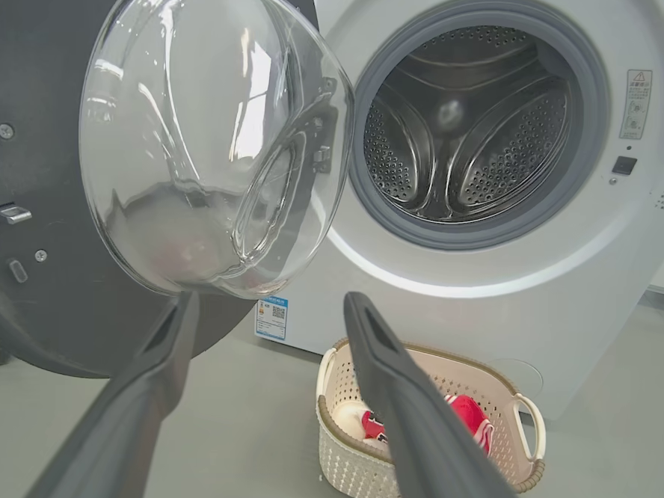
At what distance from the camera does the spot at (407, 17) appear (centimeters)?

49.6

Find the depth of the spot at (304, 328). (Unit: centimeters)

71.1

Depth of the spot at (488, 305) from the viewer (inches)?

23.9

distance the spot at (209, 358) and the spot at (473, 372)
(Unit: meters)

0.484

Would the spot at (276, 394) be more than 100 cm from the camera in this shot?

nope

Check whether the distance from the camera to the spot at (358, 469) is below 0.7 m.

yep

